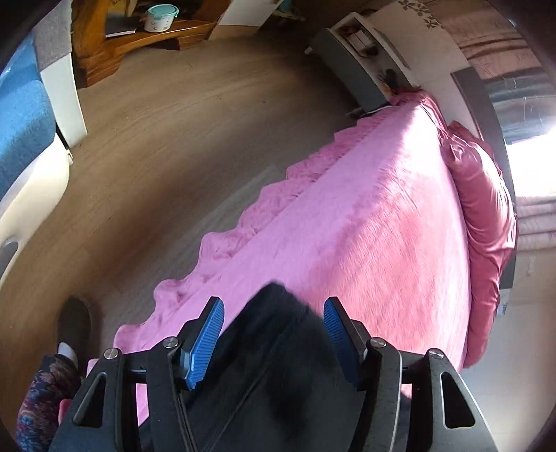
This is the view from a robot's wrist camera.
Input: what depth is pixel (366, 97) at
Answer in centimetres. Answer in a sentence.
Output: The depth of pixel (366, 97) is 84.8 cm.
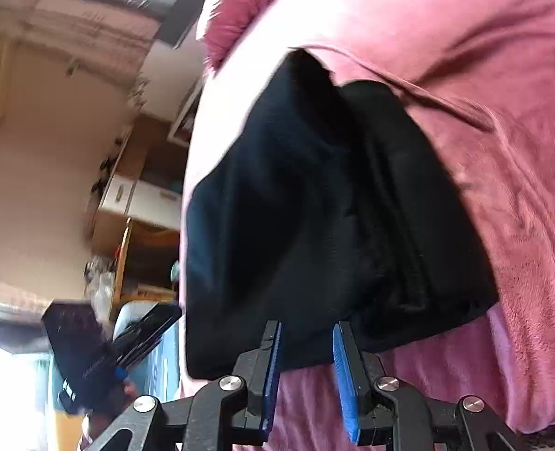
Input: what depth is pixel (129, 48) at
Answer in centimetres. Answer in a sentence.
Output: The depth of pixel (129, 48) is 144.9 cm.
